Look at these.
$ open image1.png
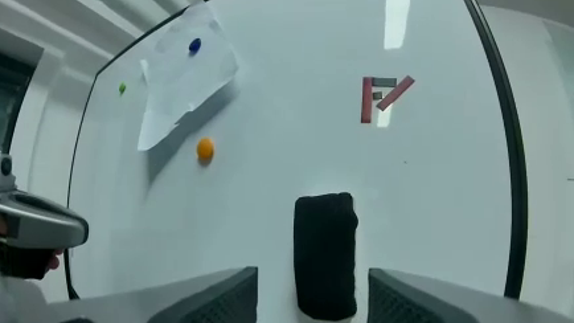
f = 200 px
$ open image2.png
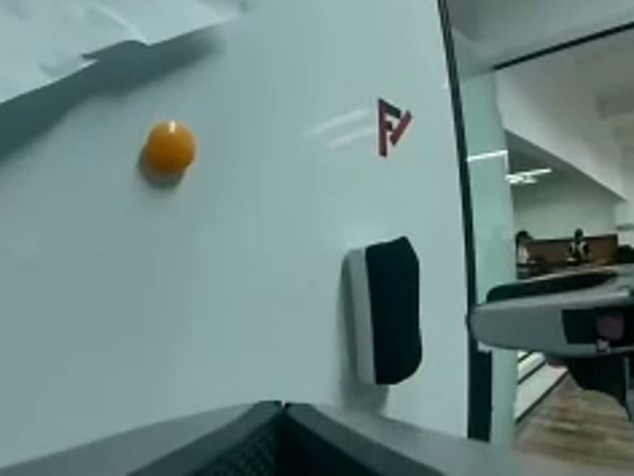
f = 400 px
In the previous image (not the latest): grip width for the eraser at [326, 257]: 5.4cm.
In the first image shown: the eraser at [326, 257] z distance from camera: 16.1cm.
